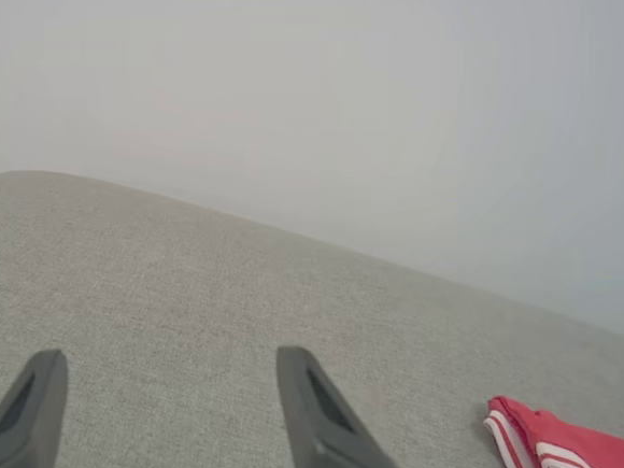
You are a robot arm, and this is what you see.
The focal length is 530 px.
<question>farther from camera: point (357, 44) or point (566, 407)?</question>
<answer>It would be point (357, 44).</answer>
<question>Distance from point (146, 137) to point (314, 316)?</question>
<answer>15.8 inches</answer>
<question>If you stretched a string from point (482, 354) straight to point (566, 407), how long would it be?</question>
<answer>Somewhere around 2.5 inches.</answer>
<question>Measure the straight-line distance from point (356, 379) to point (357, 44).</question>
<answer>About 16.9 inches apart.</answer>
